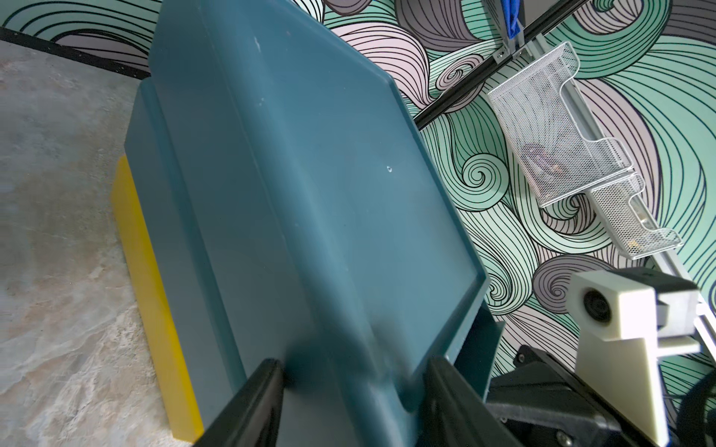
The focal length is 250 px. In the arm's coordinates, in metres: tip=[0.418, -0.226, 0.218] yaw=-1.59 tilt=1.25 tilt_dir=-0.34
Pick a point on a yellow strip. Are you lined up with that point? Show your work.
Yellow strip: at (172, 374)
Going straight down, the gripper lands at: (354, 367)
Offset right in the picture ≈ -0.026 m
Offset up in the picture ≈ 0.015 m, ignoring height (the point only appears below the landing spot because of the viewpoint)
Picture right, in the arm's axes = (cos(yaw), sin(yaw)) = (cos(-1.59), sin(-1.59)) = (-0.019, -1.000)
Picture up, in the arm's axes = (-sin(yaw), cos(yaw)) = (1.000, -0.019)
Move = offset right * picture right + offset up * picture up = -0.026 * (-0.019, -1.000) + 0.015 * (1.000, -0.019) = (0.015, 0.026) m
Goal = tip + move = (0.418, -0.226) + (0.015, 0.026) = (0.433, -0.200) m
Length of the move = sqrt(0.015^2 + 0.026^2) = 0.030 m
Lined up (within 0.02 m)? 0.030 >= 0.02, so no
